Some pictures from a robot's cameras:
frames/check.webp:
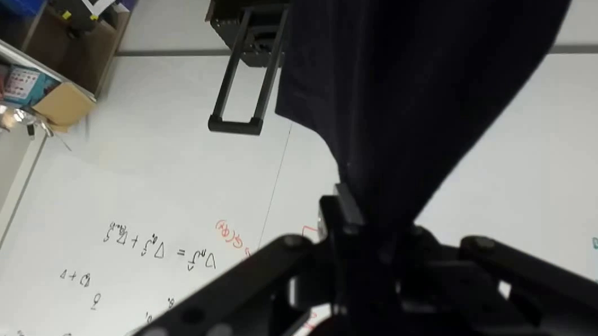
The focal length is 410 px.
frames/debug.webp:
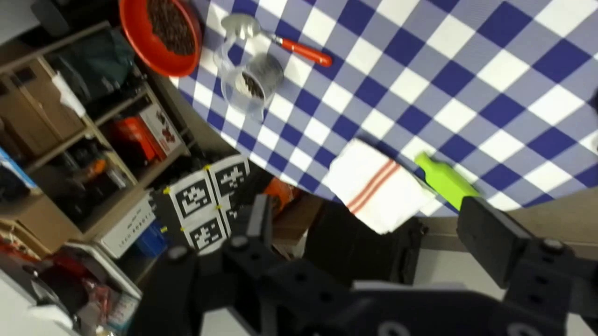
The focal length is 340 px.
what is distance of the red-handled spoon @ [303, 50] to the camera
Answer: approximately 55 cm
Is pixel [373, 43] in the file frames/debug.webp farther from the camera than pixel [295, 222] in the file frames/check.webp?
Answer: no
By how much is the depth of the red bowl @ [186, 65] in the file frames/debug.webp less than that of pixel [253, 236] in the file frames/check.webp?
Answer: 65 cm
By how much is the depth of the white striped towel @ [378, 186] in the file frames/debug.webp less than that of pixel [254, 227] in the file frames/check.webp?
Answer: 68 cm
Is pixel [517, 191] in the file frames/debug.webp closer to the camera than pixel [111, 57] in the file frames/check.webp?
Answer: yes
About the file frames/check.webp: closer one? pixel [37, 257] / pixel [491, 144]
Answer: pixel [491, 144]
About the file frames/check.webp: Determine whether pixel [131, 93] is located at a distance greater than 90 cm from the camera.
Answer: yes
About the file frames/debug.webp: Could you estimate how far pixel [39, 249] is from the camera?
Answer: approximately 139 cm
